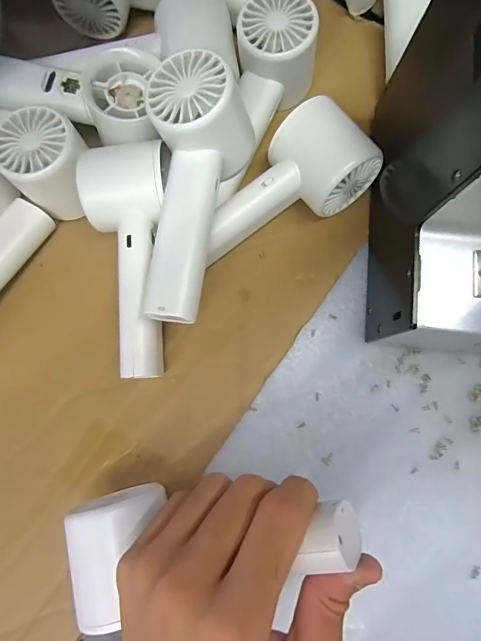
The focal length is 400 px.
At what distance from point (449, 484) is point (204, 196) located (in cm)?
24.5

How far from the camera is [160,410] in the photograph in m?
0.271

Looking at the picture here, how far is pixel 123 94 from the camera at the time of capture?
0.892ft

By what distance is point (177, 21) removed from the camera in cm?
28.1

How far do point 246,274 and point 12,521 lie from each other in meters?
0.225

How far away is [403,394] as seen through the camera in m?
0.273

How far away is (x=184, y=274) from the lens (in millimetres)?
235

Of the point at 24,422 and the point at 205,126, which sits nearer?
the point at 205,126

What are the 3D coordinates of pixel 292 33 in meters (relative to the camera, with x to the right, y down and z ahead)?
(0.035, -0.191, 0.266)

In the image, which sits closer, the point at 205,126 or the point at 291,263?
the point at 205,126

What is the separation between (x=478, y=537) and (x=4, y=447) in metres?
0.318

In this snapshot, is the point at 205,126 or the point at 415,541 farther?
the point at 415,541

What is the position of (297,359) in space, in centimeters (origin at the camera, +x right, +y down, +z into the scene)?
(4.0, 2.7, 27.6)

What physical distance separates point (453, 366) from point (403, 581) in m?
0.143

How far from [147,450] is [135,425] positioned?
19 mm

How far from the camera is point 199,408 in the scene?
267 mm

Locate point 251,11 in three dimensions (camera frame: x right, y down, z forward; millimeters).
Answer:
(7, -210, 271)

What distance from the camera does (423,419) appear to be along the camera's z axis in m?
0.270

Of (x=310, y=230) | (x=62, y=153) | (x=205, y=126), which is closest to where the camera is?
(x=205, y=126)

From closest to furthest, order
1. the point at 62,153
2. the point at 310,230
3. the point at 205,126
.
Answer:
the point at 205,126 < the point at 62,153 < the point at 310,230

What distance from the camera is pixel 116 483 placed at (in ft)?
0.855

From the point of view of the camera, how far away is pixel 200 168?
9.56 inches
